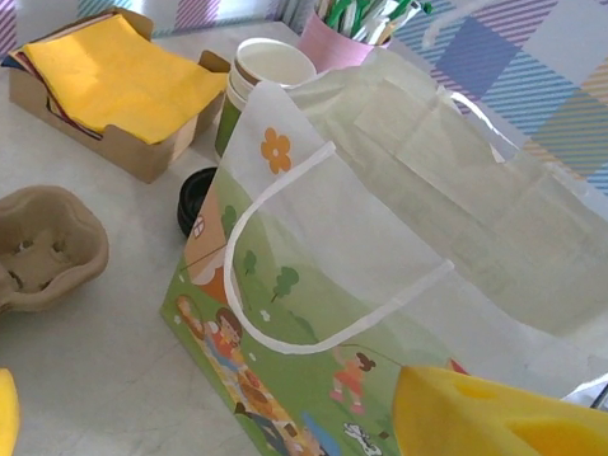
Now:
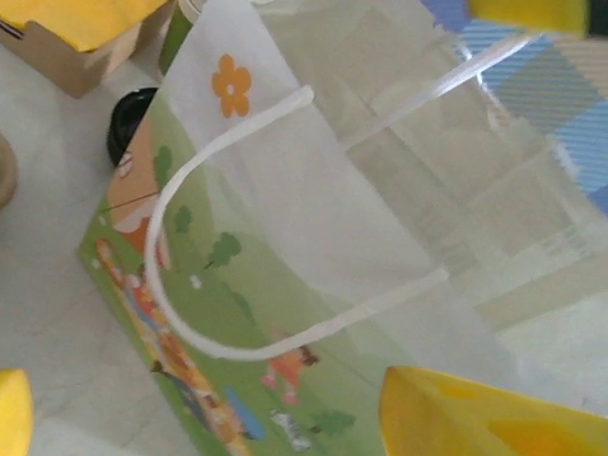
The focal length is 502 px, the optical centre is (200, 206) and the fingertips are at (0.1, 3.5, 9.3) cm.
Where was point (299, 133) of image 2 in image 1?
[328, 175]
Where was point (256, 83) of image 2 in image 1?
[293, 145]
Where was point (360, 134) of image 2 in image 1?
[392, 180]
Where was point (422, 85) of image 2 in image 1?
[435, 135]
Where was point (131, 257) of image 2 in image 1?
[209, 305]
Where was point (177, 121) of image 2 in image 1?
[237, 184]
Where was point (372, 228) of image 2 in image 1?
[392, 238]
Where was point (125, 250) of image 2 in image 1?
[203, 301]
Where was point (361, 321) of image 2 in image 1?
[394, 314]
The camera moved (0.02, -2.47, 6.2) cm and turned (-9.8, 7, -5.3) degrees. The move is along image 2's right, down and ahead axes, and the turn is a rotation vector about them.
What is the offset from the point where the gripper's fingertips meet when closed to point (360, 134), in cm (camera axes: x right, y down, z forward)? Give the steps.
Same point in image 1: (392, 180)
Lens distortion: small
Corrected for the turn = (392, 180) rotated by (9.8, -7, 5.3) degrees = (333, 110)
Parallax in x = 333 − 360 = -27 px
Pixels from centre = 333 − 200 = 133 px
Depth = (focal length × move right − pixels from centre × move ahead) / parallax = (502 × 0.02 − 133 × 6.2) / (-27) = (10.04 − 824.6) / (-27) = -814.56 / (-27) = 30.2 cm
Right of the camera = (x − centre x) × depth / focal length = (360 − 200) × 30.2 / 502 = 9.6 cm
Down from the camera = (y − centre y) × depth / focal length = (134 − 206) × 30.2 / 502 = -4.3 cm
Offset = (right, down, depth) − fingertips = (9.6, -4.3, 30.2) − (0.1, 3.5, 9.3) = (9.5, -7.8, 20.9) cm
Would closing now pinch that exact spot? no
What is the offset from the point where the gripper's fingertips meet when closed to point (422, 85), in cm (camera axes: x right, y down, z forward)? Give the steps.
Same point in image 1: (435, 135)
Lens distortion: small
Corrected for the turn = (435, 135) rotated by (9.8, -7, 5.3) degrees = (380, 70)
Parallax in x = 380 − 422 = -42 px
Pixels from centre = 380 − 200 = 180 px
Depth = (focal length × move right − pixels from centre × move ahead) / parallax = (502 × 0.02 − 180 × 6.2) / (-42) = (10.04 − 1116) / (-42) = -1105.96 / (-42) = 26.3 cm
Right of the camera = (x − centre x) × depth / focal length = (422 − 200) × 26.3 / 502 = 11.6 cm
Down from the camera = (y − centre y) × depth / focal length = (85 − 206) × 26.3 / 502 = -6.3 cm
Offset = (right, down, depth) − fingertips = (11.6, -6.3, 26.3) − (0.1, 3.5, 9.3) = (11.5, -9.8, 17.0) cm
Would closing now pinch that exact spot? no
